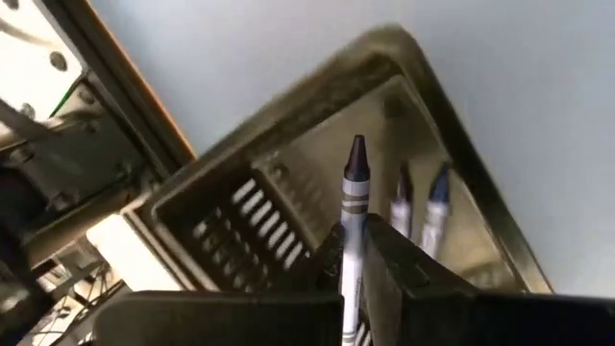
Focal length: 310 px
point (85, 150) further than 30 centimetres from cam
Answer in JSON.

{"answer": false}

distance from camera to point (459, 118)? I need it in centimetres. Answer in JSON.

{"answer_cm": 11.4}

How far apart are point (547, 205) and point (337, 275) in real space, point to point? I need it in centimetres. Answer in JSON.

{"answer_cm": 9.8}

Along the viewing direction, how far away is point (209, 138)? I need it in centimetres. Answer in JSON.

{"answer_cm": 17.5}

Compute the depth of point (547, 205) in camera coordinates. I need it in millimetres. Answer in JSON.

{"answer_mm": 117}

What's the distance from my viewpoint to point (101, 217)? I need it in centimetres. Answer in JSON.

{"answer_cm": 14.9}

